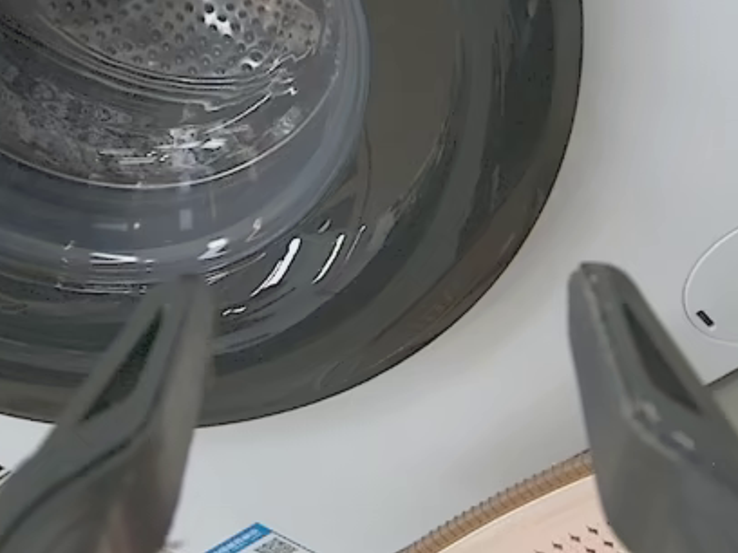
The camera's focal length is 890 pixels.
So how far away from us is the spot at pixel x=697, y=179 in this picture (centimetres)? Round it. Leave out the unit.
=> 48
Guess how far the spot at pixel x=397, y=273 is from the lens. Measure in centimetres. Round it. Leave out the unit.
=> 48
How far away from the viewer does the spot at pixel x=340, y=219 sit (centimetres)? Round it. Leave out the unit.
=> 47
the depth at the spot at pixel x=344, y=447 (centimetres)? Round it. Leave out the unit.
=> 63
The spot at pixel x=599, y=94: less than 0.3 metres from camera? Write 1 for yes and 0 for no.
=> 0
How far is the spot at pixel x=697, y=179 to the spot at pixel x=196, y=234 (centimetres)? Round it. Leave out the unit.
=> 28
